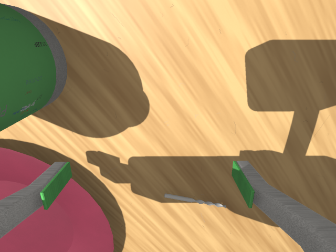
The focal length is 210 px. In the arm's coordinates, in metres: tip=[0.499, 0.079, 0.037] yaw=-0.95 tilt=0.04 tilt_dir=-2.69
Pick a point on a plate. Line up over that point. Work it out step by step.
Plate: at (57, 223)
Spot straight below the gripper: (154, 150)
Gap right in the picture ≈ -0.088 m
Gap up in the picture ≈ -0.072 m
Picture right, in the arm's axes = (cos(yaw), sin(yaw)) = (cos(-0.95), sin(-0.95)) = (0.582, -0.813)
Picture up, in the arm's axes = (-sin(yaw), cos(yaw)) = (0.813, 0.582)
Move = gap right * picture right + gap up * picture up = -0.088 * (0.582, -0.813) + (-0.072) * (0.813, 0.582) = (-0.110, 0.030) m
New position = tip + move = (0.499, 0.079) + (-0.110, 0.030) = (0.389, 0.109) m
Distance to move = sqrt((-0.110)^2 + 0.030^2) = 0.114 m
Lined up already (within 0.02 m)? 0.114 >= 0.02, so no
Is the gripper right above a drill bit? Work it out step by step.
Drill bit: at (192, 200)
Spot straight below the gripper: (154, 150)
Gap right in the picture ≈ 0.032 m
Gap up in the picture ≈ -0.048 m
Picture right, in the arm's axes = (cos(yaw), sin(yaw)) = (cos(-0.95), sin(-0.95)) = (0.582, -0.813)
Picture up, in the arm's axes = (-sin(yaw), cos(yaw)) = (0.813, 0.582)
Move = gap right * picture right + gap up * picture up = 0.032 * (0.582, -0.813) + (-0.048) * (0.813, 0.582) = (-0.020, -0.054) m
New position = tip + move = (0.499, 0.079) + (-0.020, -0.054) = (0.479, 0.025) m
Distance to move = sqrt((-0.020)^2 + (-0.054)^2) = 0.058 m
Lined up (within 0.02 m)? 0.058 >= 0.02, so no
